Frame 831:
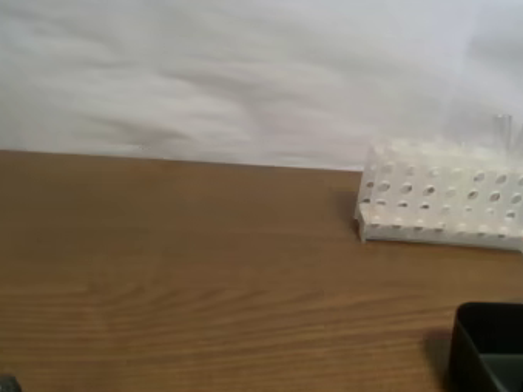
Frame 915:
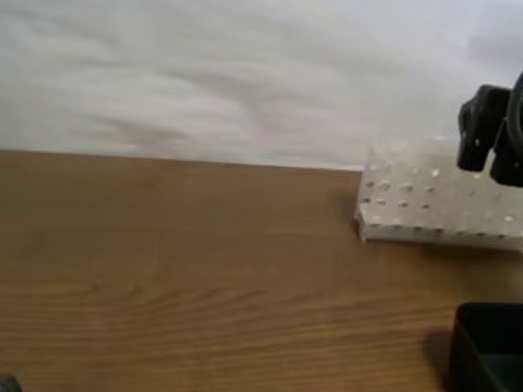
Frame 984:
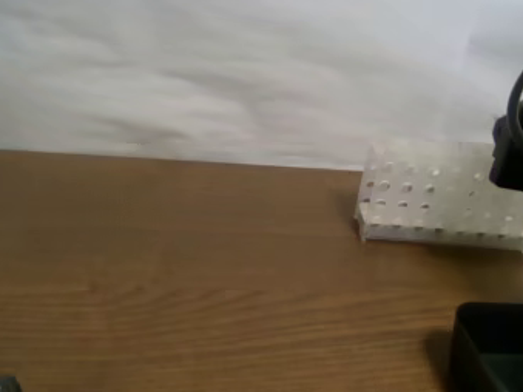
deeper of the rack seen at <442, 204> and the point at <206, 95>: point at <206, 95>
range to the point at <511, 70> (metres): 0.606
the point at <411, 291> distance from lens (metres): 0.432
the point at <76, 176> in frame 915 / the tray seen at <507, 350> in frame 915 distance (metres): 0.465
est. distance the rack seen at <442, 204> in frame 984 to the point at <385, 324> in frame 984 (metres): 0.156
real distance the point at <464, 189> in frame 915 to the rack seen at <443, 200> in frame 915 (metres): 0.023
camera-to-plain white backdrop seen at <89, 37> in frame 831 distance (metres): 0.566
